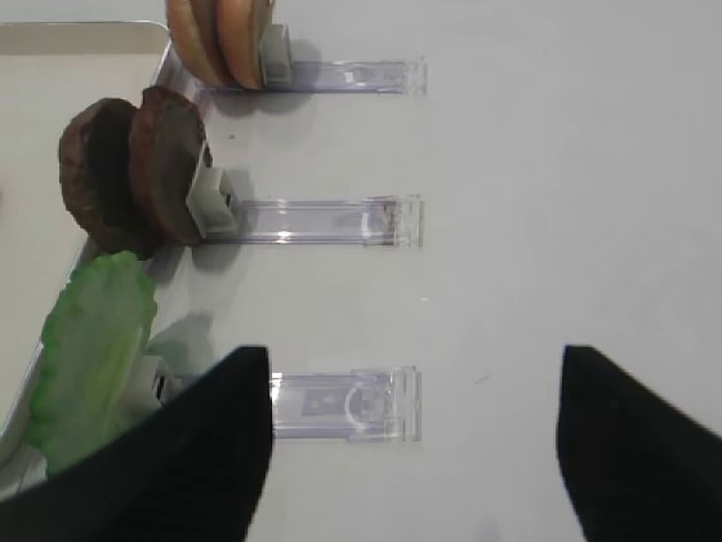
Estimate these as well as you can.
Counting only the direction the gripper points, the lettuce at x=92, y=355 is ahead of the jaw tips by 13 centimeters.
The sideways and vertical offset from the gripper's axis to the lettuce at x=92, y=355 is 13 centimeters left and 7 centimeters down.
